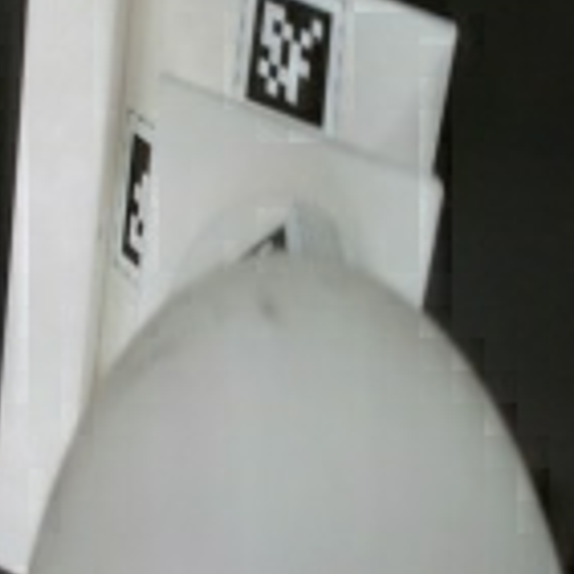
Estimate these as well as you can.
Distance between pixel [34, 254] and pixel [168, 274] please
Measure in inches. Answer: Close to 2.1 inches.
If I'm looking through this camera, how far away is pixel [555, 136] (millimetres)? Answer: I'd say 189 millimetres.
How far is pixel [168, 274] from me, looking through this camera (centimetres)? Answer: That's 12.1 centimetres.
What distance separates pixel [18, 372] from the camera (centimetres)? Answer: Looks like 16.0 centimetres.
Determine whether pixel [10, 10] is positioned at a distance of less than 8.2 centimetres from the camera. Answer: no
